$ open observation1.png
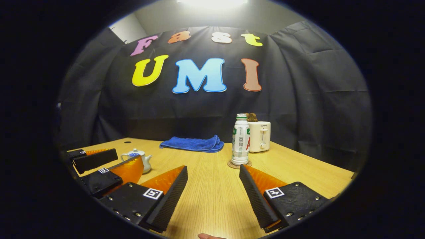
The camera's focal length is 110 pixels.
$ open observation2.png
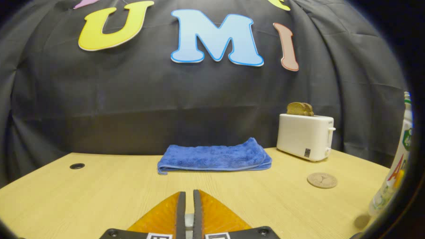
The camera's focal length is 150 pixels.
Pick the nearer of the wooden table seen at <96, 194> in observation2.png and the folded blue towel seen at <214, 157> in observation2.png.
the wooden table
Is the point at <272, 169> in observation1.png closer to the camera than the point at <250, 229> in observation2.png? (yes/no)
no
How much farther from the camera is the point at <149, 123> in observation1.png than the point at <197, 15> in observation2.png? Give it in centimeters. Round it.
16 cm
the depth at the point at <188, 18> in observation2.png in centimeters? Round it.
49 cm
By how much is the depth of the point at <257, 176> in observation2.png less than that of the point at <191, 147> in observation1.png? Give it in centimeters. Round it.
14 cm
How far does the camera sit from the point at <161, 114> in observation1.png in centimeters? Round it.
66 cm
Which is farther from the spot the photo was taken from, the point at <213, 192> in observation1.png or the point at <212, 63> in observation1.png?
the point at <212, 63> in observation1.png
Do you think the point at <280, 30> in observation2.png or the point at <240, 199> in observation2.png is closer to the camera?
the point at <240, 199> in observation2.png
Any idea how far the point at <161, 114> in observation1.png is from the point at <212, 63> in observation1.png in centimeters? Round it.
55 cm
